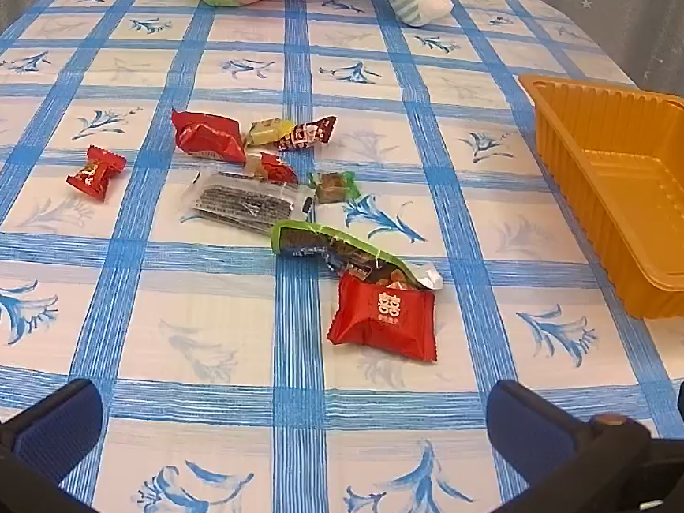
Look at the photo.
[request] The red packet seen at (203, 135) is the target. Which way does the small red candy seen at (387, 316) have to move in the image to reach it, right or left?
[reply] Left
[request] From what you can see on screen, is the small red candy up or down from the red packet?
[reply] Down
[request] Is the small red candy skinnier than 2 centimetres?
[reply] No
